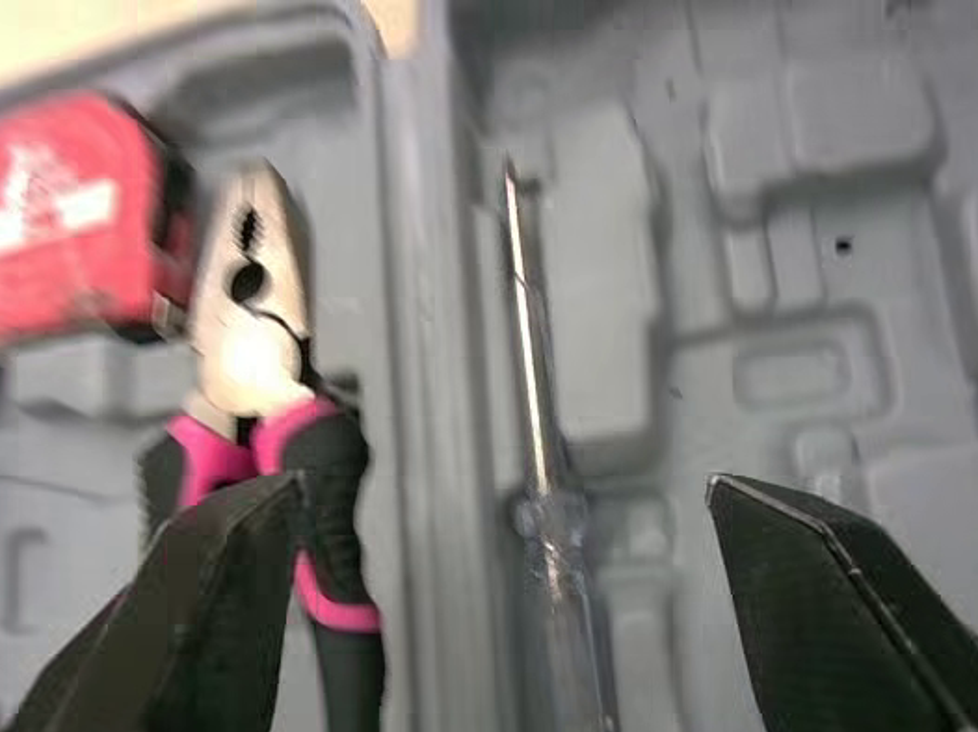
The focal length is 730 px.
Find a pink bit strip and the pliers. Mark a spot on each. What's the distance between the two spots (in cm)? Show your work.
Pink bit strip: pixel (216, 459), depth ≈ 13.6 cm
Pliers: pixel (261, 417), depth ≈ 13.7 cm
Gap across the image ≈ 1.1 cm
Depth gap = 13.7 - 13.6 = 0.1 cm
Distance = √(gap across the image² + depth gap²) = √(1.1² + 0.1²) = 1.1 cm
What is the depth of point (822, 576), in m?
0.07
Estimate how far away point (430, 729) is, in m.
0.12
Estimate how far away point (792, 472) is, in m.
0.13
